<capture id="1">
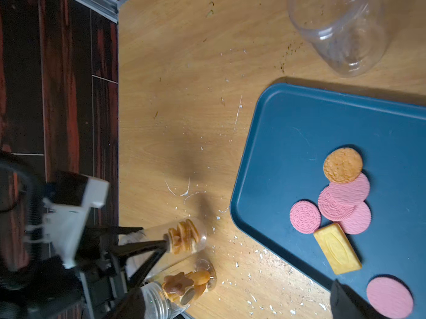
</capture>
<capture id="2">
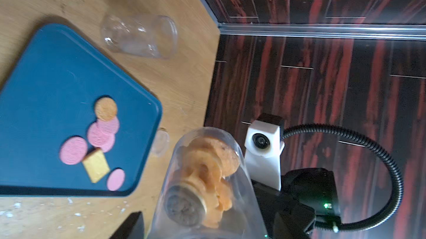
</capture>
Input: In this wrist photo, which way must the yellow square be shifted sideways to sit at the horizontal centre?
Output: right
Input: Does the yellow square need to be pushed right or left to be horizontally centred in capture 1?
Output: left
